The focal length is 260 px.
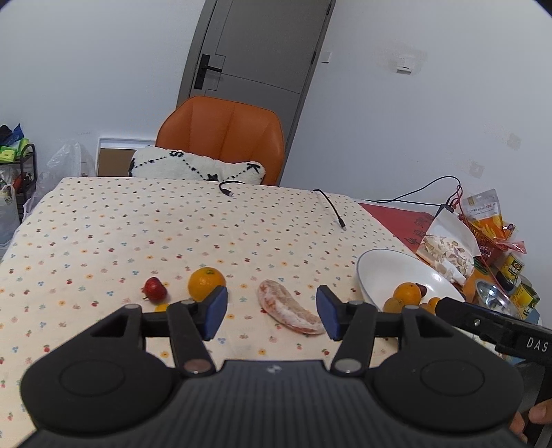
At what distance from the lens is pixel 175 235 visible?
33.9 centimetres

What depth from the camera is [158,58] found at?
1.20m

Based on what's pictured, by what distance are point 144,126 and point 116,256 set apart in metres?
1.49

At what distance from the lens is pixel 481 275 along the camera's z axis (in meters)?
0.54

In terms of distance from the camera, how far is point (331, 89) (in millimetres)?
1462

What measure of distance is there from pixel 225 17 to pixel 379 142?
123.4 cm

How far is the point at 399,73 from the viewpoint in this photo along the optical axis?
0.99 meters

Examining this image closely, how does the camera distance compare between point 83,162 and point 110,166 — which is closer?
point 83,162

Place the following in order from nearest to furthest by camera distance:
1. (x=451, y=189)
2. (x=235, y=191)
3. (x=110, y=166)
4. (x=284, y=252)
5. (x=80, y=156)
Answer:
(x=284, y=252) < (x=235, y=191) < (x=451, y=189) < (x=80, y=156) < (x=110, y=166)

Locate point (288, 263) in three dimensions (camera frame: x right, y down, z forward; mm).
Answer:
(21, 47, 358)

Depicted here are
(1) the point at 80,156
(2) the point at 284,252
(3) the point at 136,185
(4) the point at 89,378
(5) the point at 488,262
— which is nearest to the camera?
(4) the point at 89,378

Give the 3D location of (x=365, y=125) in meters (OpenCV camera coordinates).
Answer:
(0.492, -0.563, 1.236)

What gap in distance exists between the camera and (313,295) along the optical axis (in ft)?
1.02

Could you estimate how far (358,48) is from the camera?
121.3 centimetres

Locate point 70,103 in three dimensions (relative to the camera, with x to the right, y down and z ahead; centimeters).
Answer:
(-127.9, -79.6, 107.7)

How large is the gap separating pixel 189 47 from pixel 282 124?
2.900 ft

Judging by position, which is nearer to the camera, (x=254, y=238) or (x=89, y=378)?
(x=89, y=378)

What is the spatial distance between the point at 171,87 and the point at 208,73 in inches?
10.06

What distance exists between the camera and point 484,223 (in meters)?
0.65

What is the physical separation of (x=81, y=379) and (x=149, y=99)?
5.607 ft

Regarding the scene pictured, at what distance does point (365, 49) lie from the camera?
3.807 ft

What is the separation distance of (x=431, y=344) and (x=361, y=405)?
3.3 centimetres

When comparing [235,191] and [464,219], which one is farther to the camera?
[464,219]
